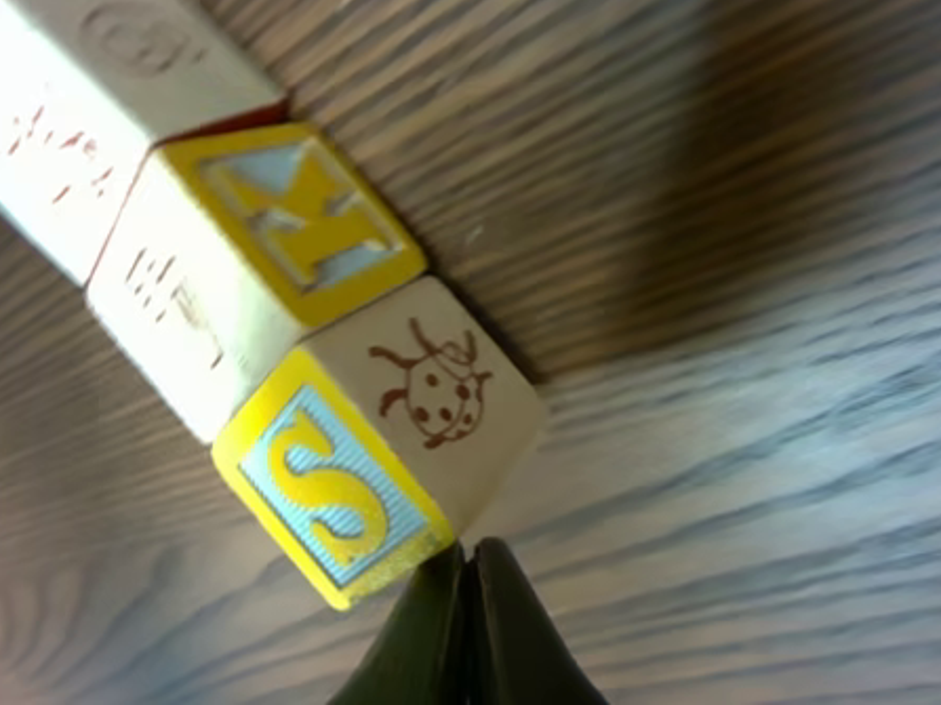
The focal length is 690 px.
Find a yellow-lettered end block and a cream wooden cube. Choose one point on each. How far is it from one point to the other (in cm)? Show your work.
Yellow-lettered end block: at (323, 238), depth: about 9.8 cm
Cream wooden cube: at (377, 438), depth: about 8.8 cm
Offset across the image: about 2.8 cm
Depth offset = 9.8 - 8.8 = 1.0 cm
Distance = sqrt(offset across the image^2 + depth offset^2) = sqrt(2.8^2 + 1.0^2) = 3.0 cm
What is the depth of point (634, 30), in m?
0.084
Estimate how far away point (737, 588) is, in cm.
11.7
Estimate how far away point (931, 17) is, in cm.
7.3
